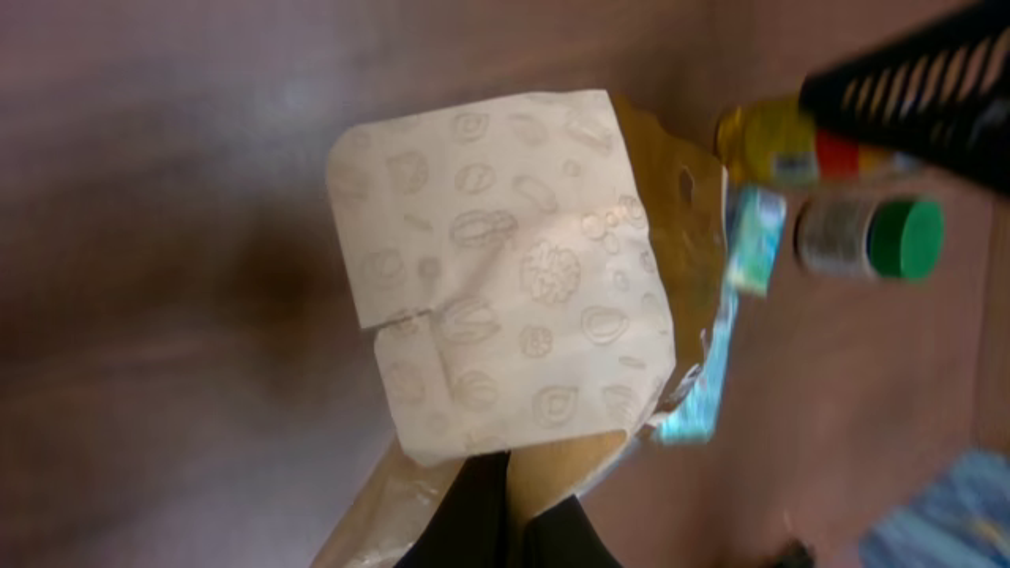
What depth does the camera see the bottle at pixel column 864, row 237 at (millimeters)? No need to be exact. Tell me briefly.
Around 406 mm.

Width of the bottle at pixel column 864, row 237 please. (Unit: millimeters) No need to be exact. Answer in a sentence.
It measures about 65 mm.

